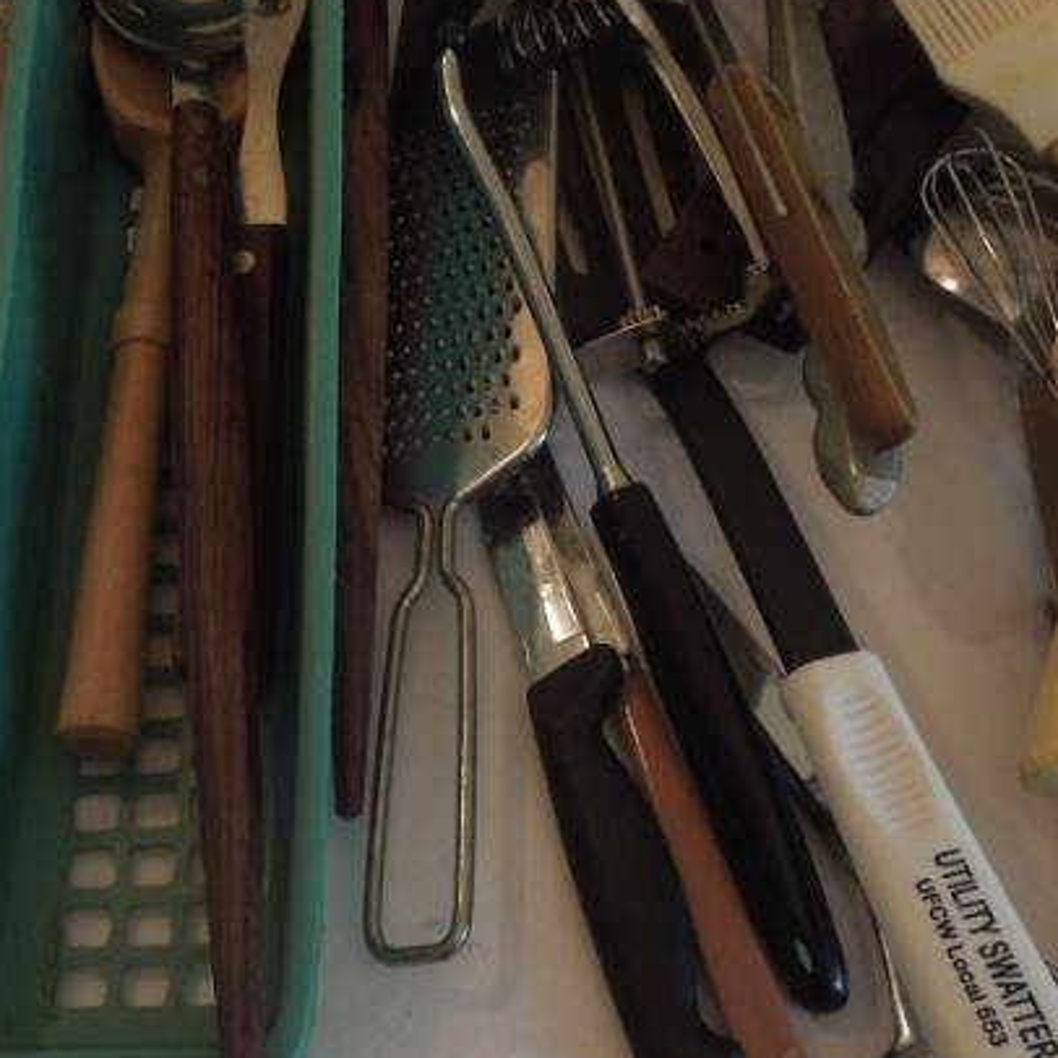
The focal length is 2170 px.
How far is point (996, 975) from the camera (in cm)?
40.3
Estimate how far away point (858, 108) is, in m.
0.54
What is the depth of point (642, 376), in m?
0.52
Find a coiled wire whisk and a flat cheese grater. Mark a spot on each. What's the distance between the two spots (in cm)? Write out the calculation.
Coiled wire whisk: pixel (1033, 321), depth ~ 50.4 cm
Flat cheese grater: pixel (452, 420), depth ~ 49.7 cm
Gap across the image ~ 13.7 cm
Depth gap = 50.4 - 49.7 = 0.7 cm
Straight-line distance = sqrt(gap across the image**2 + depth gap**2) = sqrt(13.7**2 + 0.7**2) = 13.7 cm
